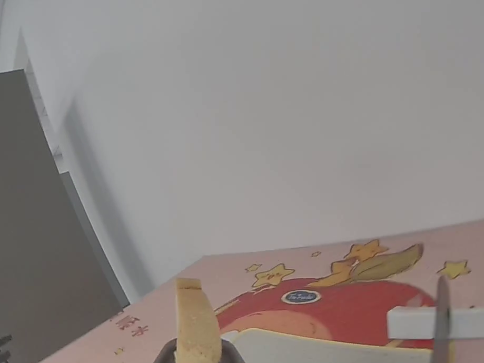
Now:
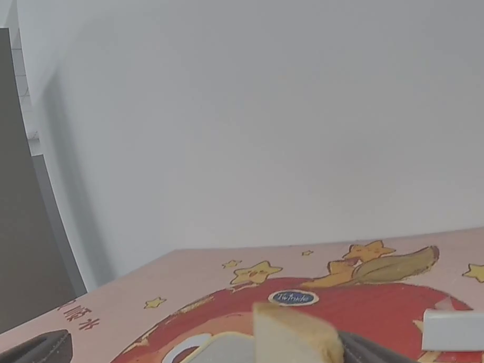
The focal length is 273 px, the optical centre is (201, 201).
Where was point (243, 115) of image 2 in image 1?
[250, 138]
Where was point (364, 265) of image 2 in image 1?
[360, 265]
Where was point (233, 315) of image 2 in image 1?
[255, 314]
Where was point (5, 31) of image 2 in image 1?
[21, 72]
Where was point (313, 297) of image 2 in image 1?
[316, 295]
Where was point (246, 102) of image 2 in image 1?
[251, 127]
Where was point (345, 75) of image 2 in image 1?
[333, 98]
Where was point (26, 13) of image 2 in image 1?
[36, 45]
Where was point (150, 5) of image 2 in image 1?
[154, 39]
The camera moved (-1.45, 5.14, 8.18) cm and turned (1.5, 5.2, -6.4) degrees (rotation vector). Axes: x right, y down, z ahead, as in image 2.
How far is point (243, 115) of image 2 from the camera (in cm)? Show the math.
Match in image 1: (250, 138)
Lens distortion: small
With the camera's turn undone = (250, 138) rotated by (-1.5, -5.2, 6.4) degrees = (231, 151)
Parallax in y = 151 - 115 = 36 px
Pixels from centre = 151 - 201 = -50 px
Depth = (focal length · move down - pixels from centre · move ahead) / parallax = (273 · 5.14 - (-50) · 8.18) / 36 = (1403.22 - (-409)) / 36 = 1812.22 / 36 = 50.3 cm
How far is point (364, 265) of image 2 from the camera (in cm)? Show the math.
Match in image 1: (360, 265)
Lens distortion: too large to triangulate
Estimated depth ≈ 32.5 cm
